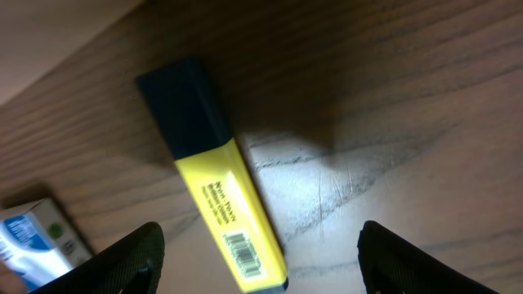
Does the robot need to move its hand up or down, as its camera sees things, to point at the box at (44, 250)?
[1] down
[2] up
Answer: [1]
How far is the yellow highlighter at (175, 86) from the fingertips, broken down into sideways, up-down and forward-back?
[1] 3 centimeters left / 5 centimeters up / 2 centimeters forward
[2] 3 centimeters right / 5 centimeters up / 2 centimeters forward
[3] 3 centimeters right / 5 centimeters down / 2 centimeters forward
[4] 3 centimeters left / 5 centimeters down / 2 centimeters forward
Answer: [1]
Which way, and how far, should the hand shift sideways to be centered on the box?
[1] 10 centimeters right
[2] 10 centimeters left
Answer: [2]
